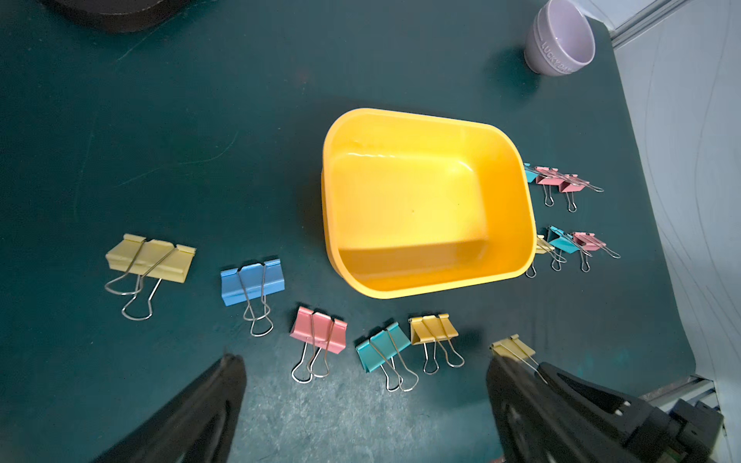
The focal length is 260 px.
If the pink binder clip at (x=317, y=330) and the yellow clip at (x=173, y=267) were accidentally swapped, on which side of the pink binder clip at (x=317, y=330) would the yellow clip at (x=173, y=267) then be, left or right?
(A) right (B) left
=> (A) right
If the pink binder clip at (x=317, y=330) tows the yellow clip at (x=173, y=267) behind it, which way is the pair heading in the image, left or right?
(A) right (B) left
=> (A) right
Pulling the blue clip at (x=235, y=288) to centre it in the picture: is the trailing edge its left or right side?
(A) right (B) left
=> (B) left
